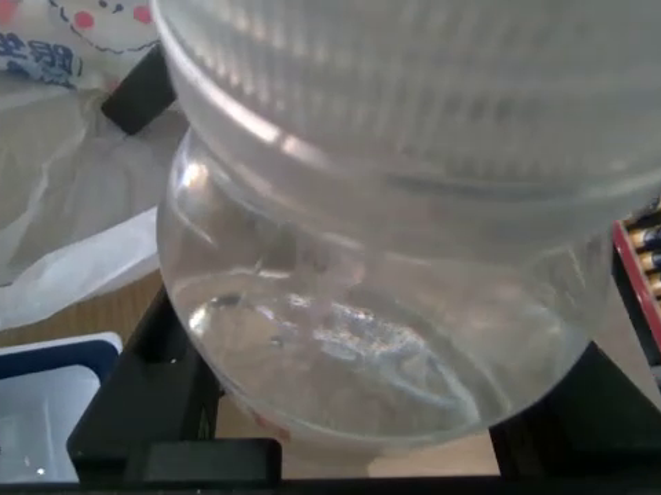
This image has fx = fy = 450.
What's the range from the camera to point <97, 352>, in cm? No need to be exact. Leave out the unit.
22
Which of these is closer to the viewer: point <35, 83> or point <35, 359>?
point <35, 359>
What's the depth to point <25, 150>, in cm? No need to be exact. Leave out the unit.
29
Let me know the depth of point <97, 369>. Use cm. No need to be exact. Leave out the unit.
22
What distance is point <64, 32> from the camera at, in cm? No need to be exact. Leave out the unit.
33
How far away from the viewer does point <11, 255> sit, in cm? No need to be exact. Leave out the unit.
25
